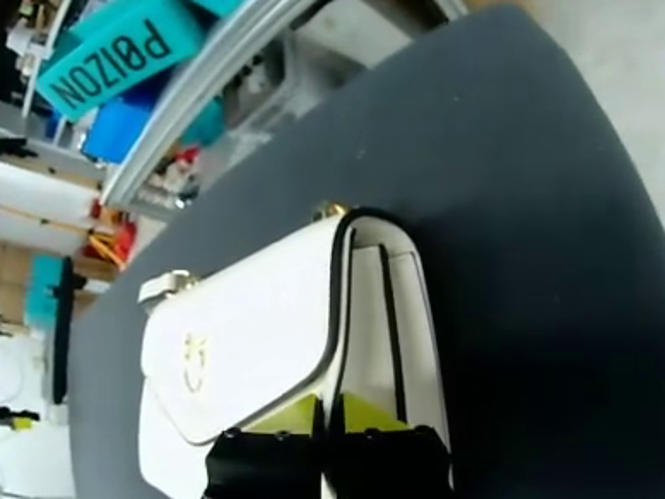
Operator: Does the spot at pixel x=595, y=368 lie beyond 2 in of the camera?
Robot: Yes.
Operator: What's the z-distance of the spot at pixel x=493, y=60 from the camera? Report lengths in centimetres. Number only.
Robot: 15.8
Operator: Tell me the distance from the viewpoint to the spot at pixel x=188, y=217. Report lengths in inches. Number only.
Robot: 14.0
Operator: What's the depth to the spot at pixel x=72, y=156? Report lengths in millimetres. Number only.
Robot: 2917
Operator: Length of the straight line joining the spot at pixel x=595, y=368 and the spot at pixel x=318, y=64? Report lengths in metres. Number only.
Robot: 1.169
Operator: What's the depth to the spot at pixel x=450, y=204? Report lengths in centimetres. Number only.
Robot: 16.0
